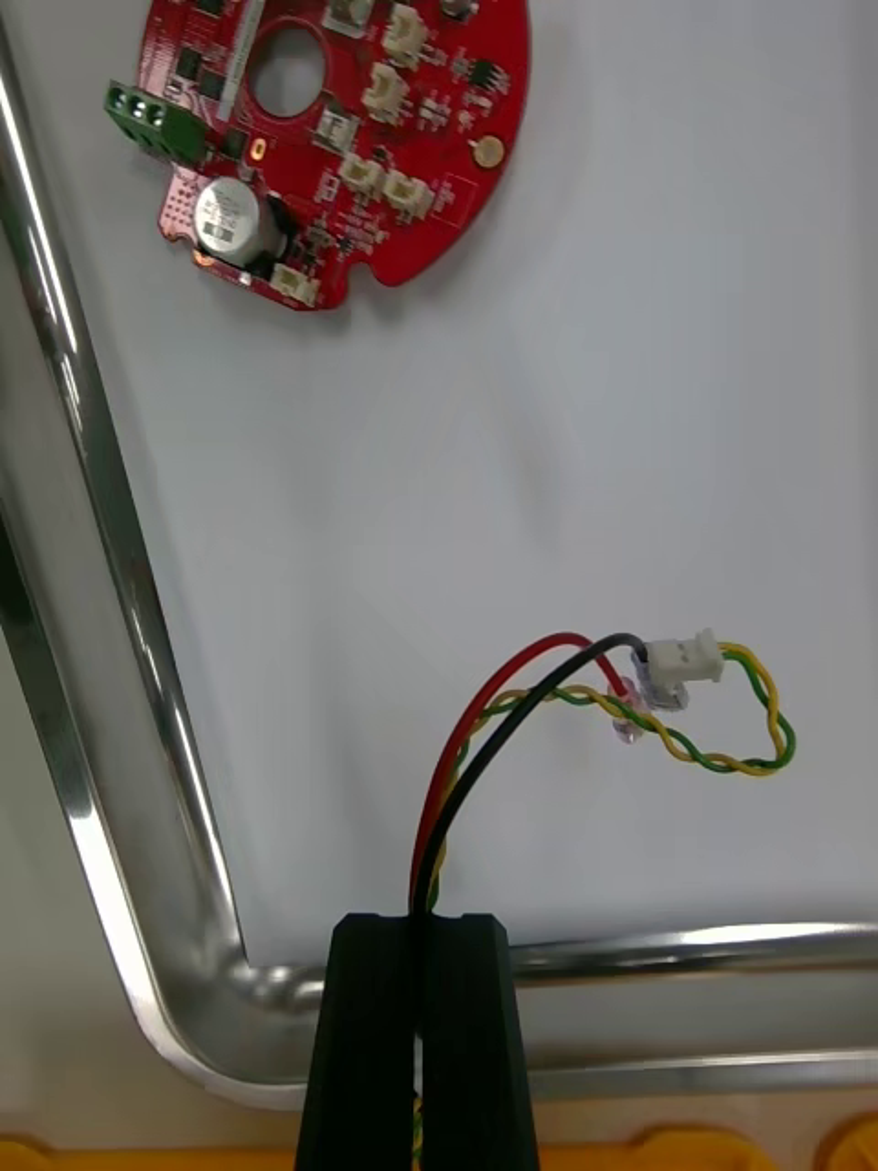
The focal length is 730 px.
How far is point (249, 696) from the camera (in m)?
0.203
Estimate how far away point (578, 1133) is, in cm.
23.4
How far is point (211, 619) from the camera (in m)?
0.199
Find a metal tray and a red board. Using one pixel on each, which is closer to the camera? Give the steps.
Metal tray: at (81, 612), depth ~ 18.3 cm
Red board: at (449, 75), depth ~ 14.8 cm
Depths: 14.8 < 18.3
Closer: red board
